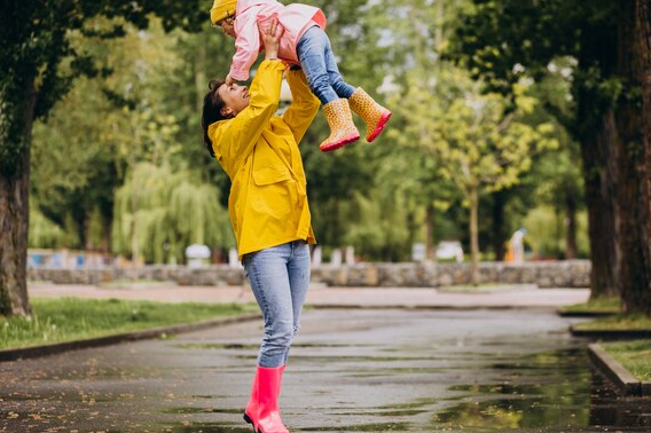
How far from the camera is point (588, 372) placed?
471 inches

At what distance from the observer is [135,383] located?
10.8 metres

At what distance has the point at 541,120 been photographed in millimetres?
52386

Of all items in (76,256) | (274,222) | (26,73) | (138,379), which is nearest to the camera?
(274,222)

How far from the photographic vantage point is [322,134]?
55.5m

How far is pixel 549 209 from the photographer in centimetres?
6190

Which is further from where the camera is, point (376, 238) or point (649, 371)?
point (376, 238)

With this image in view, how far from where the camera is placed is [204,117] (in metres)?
7.16

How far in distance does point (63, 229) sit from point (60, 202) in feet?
26.2

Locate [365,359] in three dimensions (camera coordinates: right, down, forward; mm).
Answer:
(438, 1579, 13968)

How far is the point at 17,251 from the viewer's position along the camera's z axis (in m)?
17.8

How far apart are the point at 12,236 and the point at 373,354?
596cm

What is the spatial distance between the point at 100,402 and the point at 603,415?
3.54 metres

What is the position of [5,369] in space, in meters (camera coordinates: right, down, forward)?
(-3.13, 1.49, 12.34)

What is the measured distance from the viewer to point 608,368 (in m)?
11.4

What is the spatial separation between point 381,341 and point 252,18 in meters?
11.0

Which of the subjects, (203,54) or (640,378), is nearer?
(640,378)

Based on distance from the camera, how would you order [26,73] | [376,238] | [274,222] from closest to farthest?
[274,222] → [26,73] → [376,238]

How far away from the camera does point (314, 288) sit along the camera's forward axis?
4458 cm

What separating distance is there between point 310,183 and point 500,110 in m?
12.6

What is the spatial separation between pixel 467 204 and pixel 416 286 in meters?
5.16

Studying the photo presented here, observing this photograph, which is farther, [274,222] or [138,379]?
[138,379]

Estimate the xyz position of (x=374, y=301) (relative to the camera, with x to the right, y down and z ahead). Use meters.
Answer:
(1.26, 2.21, 32.69)
